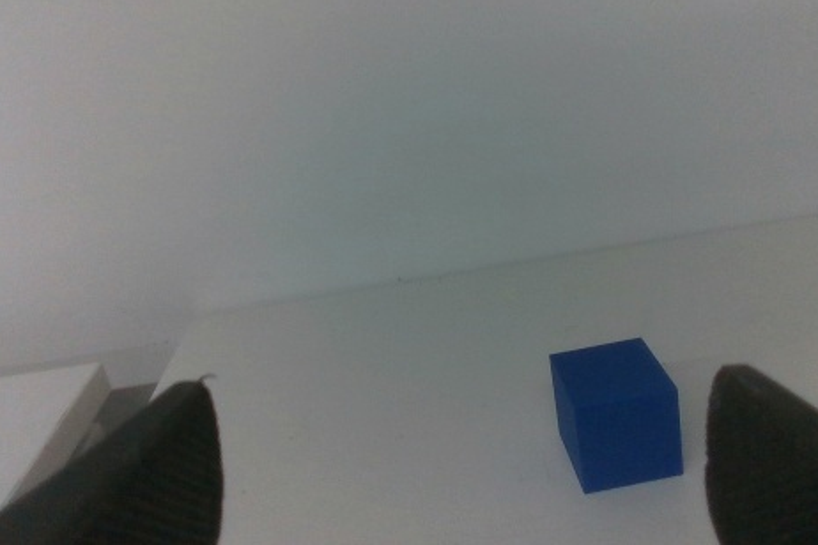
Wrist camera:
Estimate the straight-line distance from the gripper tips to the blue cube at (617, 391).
27.6 cm
